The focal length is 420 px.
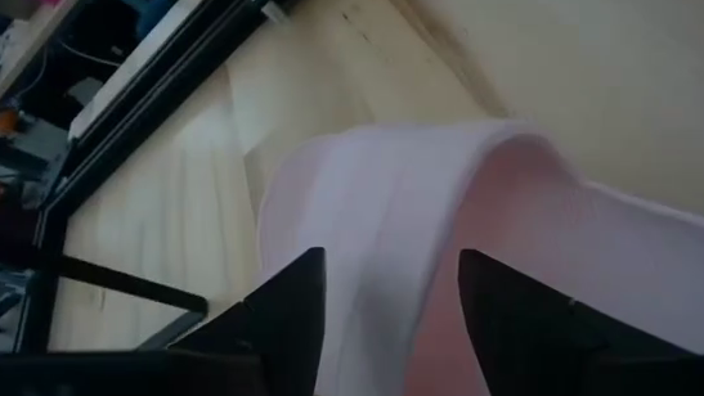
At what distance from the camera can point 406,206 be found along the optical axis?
11.8 centimetres

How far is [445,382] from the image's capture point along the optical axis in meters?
0.14

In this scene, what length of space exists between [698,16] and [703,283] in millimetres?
104

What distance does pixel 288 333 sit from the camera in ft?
0.23

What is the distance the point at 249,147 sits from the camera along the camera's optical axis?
293 mm

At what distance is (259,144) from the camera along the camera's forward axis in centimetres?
28.8

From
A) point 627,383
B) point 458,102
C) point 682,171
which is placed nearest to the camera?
point 627,383

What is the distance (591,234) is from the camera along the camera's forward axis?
13.9 centimetres

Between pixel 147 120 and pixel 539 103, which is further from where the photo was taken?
pixel 147 120

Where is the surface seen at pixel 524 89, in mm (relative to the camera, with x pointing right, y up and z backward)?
(77, 49, -185)

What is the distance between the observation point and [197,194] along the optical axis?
0.30 meters

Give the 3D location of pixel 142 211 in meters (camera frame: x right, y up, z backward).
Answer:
(-0.174, -0.011, -0.345)

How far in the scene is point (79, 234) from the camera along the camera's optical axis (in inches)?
15.66

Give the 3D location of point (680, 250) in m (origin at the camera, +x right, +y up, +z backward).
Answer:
(0.099, -0.016, -0.123)

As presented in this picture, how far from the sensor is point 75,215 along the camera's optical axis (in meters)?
0.42

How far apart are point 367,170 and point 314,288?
6.1cm

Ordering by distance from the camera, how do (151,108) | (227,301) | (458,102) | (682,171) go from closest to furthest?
(682,171) → (458,102) → (227,301) → (151,108)

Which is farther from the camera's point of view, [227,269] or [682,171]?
[227,269]

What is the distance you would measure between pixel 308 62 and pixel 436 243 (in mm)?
224

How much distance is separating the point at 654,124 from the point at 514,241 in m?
0.07

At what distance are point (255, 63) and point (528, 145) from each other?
0.26m

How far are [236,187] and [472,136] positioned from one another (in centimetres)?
20.0

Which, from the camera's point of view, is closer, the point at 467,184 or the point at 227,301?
the point at 467,184
